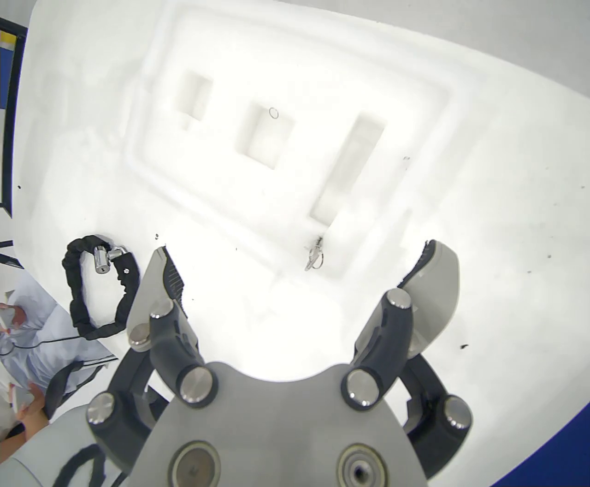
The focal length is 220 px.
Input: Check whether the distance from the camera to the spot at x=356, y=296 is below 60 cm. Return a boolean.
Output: True
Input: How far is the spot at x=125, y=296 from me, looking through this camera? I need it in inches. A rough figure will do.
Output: ~13 in
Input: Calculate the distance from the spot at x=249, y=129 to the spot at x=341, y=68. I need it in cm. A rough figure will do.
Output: ~10 cm
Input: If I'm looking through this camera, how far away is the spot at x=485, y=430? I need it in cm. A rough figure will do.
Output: ~21 cm
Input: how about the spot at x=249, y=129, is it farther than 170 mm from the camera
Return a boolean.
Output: True
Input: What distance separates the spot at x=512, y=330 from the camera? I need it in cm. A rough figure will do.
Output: ~19 cm
